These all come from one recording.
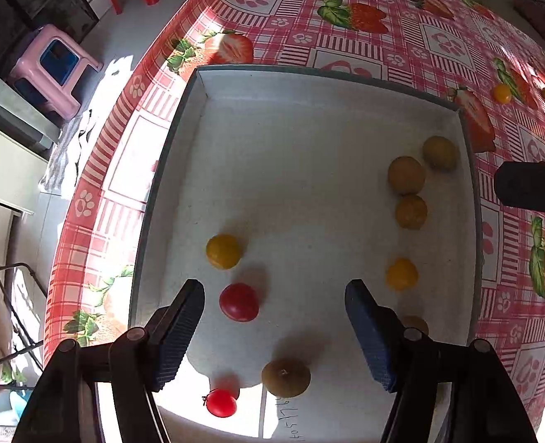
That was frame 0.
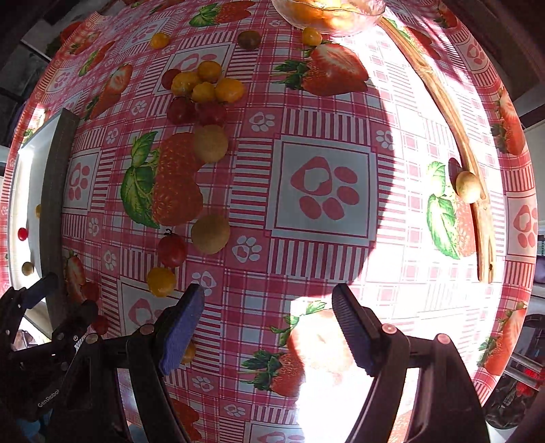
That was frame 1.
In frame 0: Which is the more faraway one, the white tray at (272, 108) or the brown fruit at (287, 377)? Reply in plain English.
I'd go with the white tray.
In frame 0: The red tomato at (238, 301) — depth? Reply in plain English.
It's about 138 millimeters away.
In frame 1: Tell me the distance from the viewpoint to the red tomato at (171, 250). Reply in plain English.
Depth: 129 millimeters.
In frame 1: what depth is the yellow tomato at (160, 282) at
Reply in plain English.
129 millimeters.
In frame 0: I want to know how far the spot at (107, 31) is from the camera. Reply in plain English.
The spot at (107, 31) sits about 1062 millimeters away.
